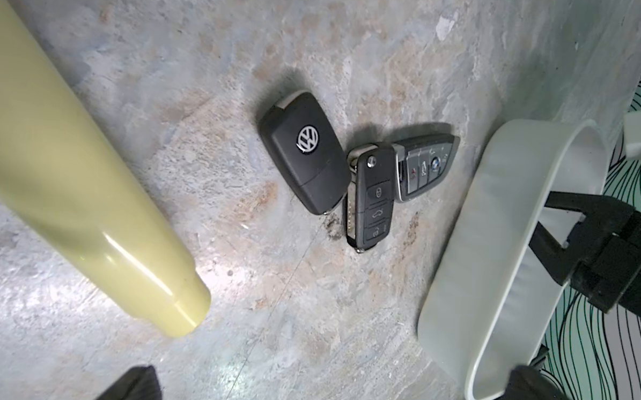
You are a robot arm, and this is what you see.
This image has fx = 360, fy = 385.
What is the depth value of the spot at pixel (x=640, y=4)? A rough figure will do.
46 cm, roughly.

What distance separates the spot at pixel (x=271, y=125) from the camera? A rough figure will do.
Around 16 cm.

Please tell me the depth of the spot at pixel (x=455, y=112) as seen from the camera. A rough figure will do.
The spot at pixel (x=455, y=112) sits about 27 cm away.

Is the spot at pixel (x=417, y=39) further back in the scene than the spot at pixel (x=603, y=104)? Yes or no?
No.

